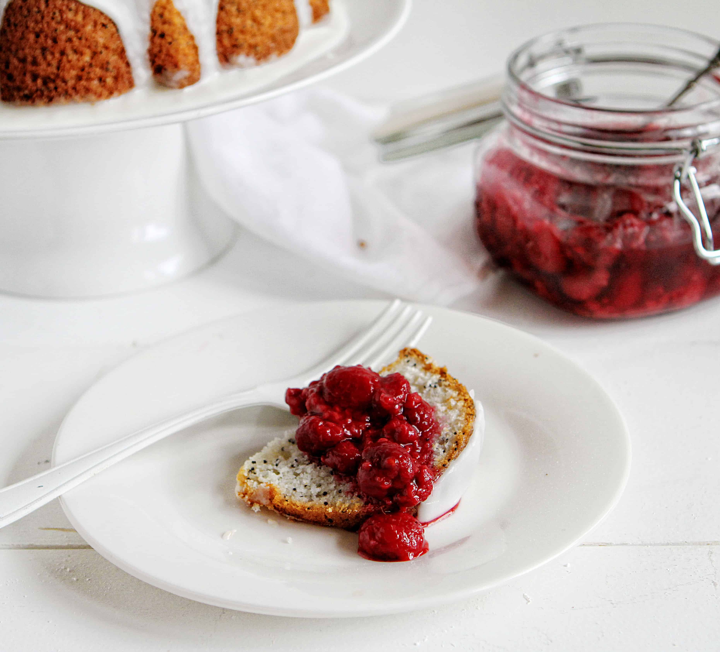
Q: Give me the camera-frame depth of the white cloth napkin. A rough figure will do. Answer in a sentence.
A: Its depth is about 57 centimetres.
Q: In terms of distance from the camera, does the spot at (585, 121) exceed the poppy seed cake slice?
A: yes
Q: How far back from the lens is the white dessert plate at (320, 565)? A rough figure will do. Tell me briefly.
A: 37 centimetres, roughly.
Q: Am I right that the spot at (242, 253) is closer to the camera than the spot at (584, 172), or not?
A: no
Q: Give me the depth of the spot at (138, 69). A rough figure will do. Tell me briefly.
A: Estimated at 46 centimetres.
